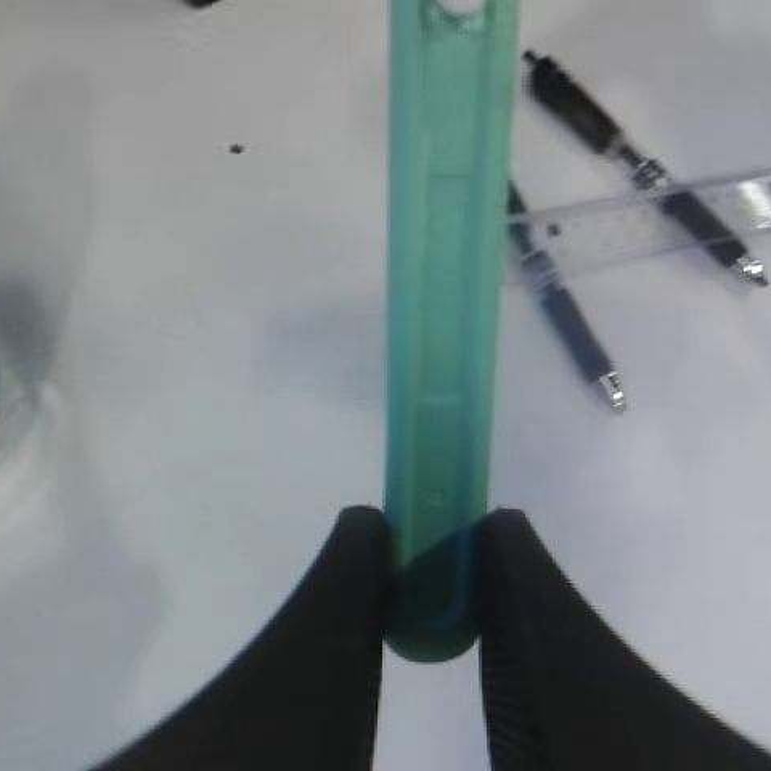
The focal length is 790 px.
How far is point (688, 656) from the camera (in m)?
0.28
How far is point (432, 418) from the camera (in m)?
0.10
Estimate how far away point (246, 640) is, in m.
0.26
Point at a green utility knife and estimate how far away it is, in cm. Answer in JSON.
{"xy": [455, 47], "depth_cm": 8.9}
